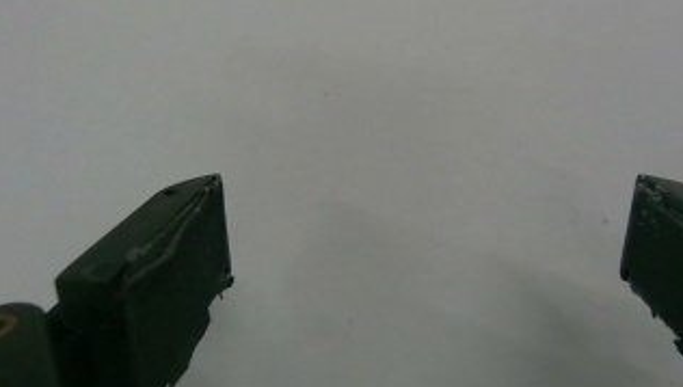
Prompt: Please compare the surface at [206, 33] and the surface at [511, 295] and say which is nearer to the camera.
A. the surface at [206, 33]
B. the surface at [511, 295]
Response: B

Prompt: what's the real distance the surface at [593, 347] to the surface at [578, 107]
A. 75 mm
B. 36 mm
C. 158 mm
D. 17 mm
Response: A

Prompt: In three-dimensional space, how far apart are the surface at [511, 295] and the surface at [584, 329]? [mm] Roughly is fine.
Response: 19 mm

Prompt: Work out how far the surface at [595, 314] is from the camera's viewpoint.
A. 114 mm
B. 62 mm
C. 33 mm
D. 18 mm
Response: A

Prompt: Could you figure out which of the surface at [578, 107] and the surface at [584, 329] is farther away?
A. the surface at [578, 107]
B. the surface at [584, 329]
Response: A

Prompt: what is distance of the surface at [593, 347] to the camera
A. 65 mm
B. 186 mm
C. 110 mm
Response: C

Prompt: What's the camera depth reading for the surface at [344, 70]?
A. 340 mm
B. 158 mm
Response: B

